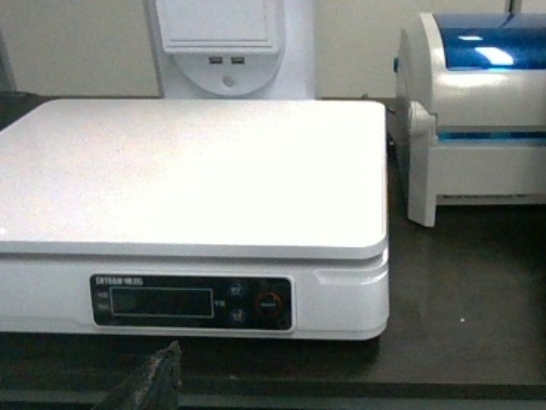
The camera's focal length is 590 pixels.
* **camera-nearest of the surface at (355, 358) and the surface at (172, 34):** The surface at (355, 358).
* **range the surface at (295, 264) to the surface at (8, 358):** 8.3 in.
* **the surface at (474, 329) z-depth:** 16.6 in.
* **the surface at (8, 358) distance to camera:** 17.0 in.
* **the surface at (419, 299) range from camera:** 18.0 in.
